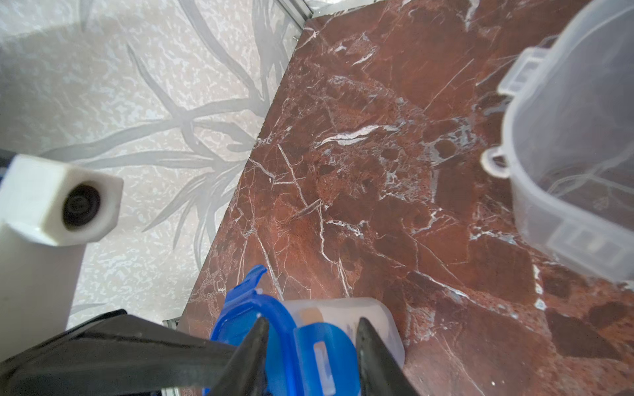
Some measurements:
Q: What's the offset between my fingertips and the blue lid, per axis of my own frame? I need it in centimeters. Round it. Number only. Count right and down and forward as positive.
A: [-1, 2, -1]
